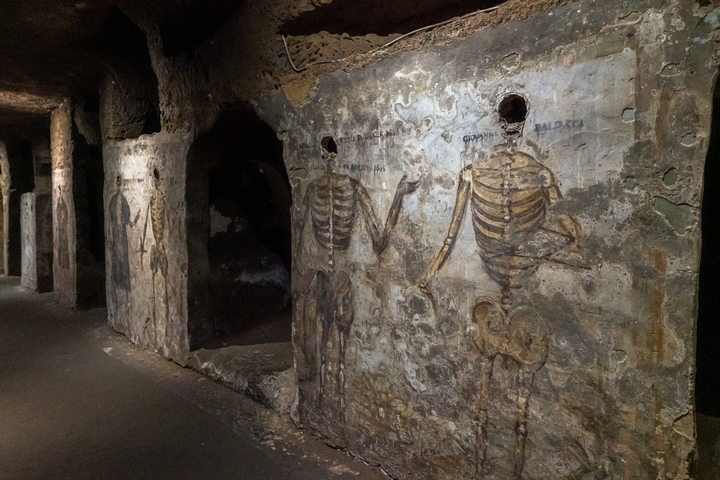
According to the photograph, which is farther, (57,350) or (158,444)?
(57,350)

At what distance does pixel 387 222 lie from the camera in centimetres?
245

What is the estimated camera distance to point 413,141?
2293 mm

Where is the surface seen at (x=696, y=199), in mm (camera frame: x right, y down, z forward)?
(1161, -140, 1543)

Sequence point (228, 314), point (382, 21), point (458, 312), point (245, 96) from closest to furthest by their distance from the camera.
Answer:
point (458, 312) → point (382, 21) → point (245, 96) → point (228, 314)

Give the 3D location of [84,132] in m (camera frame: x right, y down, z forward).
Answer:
(-3.84, -1.51, 6.18)

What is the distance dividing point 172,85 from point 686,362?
421 centimetres

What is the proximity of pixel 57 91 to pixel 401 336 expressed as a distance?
242 inches

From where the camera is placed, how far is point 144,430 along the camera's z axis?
10.5 ft

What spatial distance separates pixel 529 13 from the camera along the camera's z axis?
6.12ft

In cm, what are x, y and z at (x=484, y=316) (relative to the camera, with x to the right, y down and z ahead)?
(58, 36, 209)

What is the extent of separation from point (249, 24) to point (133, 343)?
3718mm

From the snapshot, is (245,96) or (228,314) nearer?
(245,96)

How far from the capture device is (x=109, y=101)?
525 centimetres

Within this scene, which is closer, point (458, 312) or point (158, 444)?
point (458, 312)

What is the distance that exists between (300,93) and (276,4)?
23.4 inches

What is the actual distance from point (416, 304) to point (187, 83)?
2.91 metres

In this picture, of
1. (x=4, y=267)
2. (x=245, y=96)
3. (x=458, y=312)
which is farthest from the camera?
(x=4, y=267)

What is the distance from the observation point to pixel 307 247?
296 cm

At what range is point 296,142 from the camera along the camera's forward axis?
2.94 metres

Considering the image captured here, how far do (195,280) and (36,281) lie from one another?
5978 mm

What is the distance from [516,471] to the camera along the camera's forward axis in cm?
204

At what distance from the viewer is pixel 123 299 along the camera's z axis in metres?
5.17
